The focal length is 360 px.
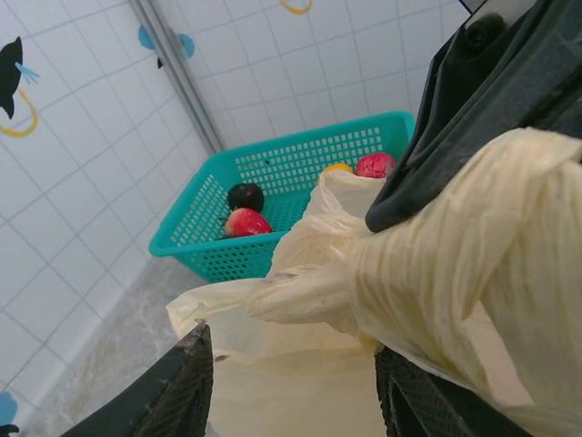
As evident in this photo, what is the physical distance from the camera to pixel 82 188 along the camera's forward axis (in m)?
0.561

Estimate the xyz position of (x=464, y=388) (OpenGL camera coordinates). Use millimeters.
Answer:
(30, -29, -61)

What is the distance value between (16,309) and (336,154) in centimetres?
50.9

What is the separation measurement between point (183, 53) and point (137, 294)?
0.490 meters

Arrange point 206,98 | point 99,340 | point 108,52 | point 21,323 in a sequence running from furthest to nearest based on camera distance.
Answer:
point 206,98, point 108,52, point 99,340, point 21,323

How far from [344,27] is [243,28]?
19.2 centimetres

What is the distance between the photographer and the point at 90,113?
58.0 cm

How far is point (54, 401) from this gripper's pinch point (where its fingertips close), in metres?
0.515

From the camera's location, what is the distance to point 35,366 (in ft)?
1.584

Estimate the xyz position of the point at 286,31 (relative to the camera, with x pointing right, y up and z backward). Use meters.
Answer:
(-0.006, 0.346, -0.650)

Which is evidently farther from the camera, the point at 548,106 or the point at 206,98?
the point at 206,98

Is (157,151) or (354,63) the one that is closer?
(354,63)

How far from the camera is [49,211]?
513mm

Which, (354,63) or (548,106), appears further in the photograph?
(354,63)

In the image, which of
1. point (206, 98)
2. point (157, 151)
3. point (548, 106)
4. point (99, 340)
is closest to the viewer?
point (548, 106)

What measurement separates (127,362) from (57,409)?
0.317 feet

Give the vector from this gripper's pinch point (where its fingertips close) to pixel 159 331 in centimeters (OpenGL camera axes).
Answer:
(-18.2, -12.1, -39.5)

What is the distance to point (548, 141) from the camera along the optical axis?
0.161 feet

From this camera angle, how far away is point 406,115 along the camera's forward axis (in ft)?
1.686

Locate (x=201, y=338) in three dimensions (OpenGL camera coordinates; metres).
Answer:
(-0.021, -0.028, -0.083)

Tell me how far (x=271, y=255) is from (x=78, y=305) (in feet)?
1.092

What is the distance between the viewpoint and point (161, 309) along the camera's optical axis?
0.524 meters

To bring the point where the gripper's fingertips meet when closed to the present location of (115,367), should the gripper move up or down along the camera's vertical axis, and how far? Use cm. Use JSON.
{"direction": "down", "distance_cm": 16.1}

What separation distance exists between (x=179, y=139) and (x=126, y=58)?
0.181m

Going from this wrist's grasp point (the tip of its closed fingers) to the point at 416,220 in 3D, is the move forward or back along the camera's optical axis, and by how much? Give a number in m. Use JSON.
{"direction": "back", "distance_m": 0.041}

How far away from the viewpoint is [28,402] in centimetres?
47.3

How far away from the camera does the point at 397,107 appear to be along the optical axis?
2.234ft
